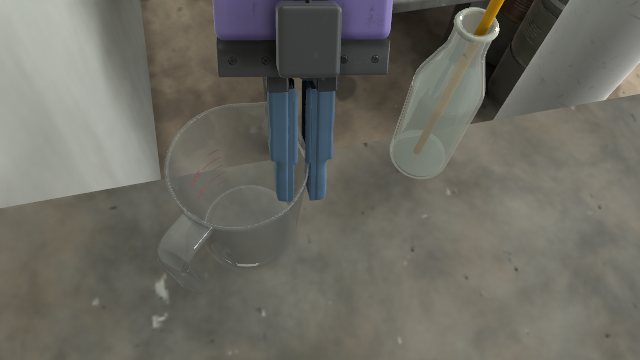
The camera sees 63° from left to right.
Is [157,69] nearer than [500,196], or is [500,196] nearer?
[500,196]

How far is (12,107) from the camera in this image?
53.0 centimetres

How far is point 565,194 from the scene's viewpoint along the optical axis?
45.6 centimetres

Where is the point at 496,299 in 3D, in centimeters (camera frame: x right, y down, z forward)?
(13.8, 9.4, 41.2)

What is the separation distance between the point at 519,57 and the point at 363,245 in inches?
46.55

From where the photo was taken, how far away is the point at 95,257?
410 mm

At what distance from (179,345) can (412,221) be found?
20.6cm

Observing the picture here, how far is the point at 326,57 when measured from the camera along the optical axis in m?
0.267

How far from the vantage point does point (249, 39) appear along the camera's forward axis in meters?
0.280

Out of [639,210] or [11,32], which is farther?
[11,32]

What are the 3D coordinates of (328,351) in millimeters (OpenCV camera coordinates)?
(6, 127, 388)

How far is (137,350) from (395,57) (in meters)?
1.427

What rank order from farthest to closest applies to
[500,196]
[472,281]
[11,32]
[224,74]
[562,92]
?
[562,92] → [11,32] → [500,196] → [472,281] → [224,74]

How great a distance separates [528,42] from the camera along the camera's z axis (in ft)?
4.493

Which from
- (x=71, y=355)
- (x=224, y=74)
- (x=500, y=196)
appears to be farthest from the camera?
(x=500, y=196)

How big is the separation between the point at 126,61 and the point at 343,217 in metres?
0.982

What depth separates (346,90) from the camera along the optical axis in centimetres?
159.4

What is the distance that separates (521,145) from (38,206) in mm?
417

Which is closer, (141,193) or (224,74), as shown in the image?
(224,74)

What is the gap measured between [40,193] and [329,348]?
36.7cm

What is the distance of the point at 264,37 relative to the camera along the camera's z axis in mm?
279

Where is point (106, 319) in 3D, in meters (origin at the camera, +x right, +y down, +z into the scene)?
(-0.158, 0.103, 0.389)

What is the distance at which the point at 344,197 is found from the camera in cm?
44.4
